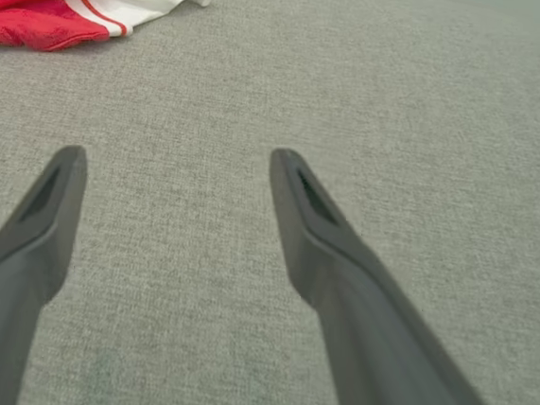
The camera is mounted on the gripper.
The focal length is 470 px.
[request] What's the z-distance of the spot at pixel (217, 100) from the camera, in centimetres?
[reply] Approx. 24.0 centimetres
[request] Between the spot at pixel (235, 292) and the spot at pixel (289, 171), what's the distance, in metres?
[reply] Approx. 0.092 metres
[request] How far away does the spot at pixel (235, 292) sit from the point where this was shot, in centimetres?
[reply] Approx. 17.9 centimetres
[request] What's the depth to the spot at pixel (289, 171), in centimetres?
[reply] Approx. 9.8 centimetres
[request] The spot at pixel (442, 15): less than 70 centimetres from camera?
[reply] Yes
